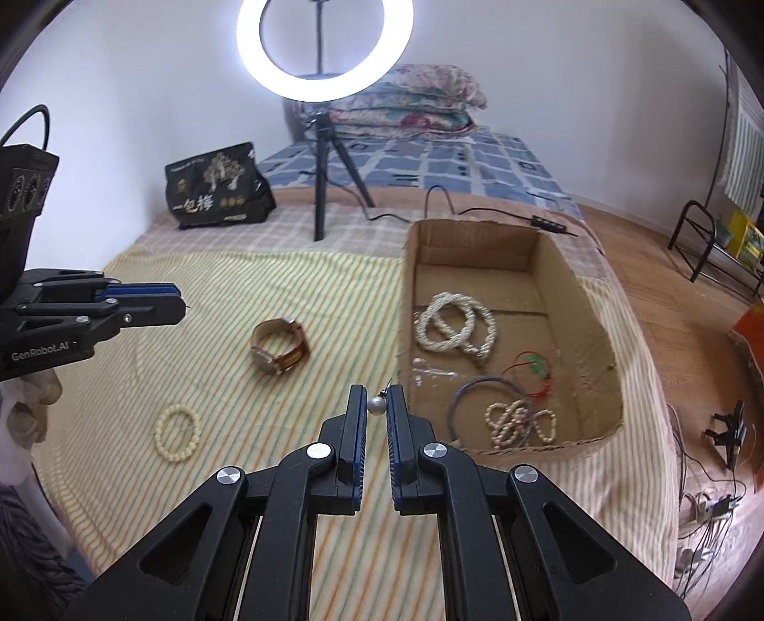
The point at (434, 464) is 141 millimeters above the bed.
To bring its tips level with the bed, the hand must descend 103 millimeters.
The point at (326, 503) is 141 millimeters above the bed.
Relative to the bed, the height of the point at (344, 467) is 140 millimeters.
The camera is 222 millimeters above the bed.
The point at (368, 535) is 0 millimeters above the bed.
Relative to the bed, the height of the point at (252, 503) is 144 millimeters.
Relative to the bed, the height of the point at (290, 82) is 236 millimeters.
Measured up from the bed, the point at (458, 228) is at 53 millimeters.
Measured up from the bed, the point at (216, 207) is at 38 millimeters.
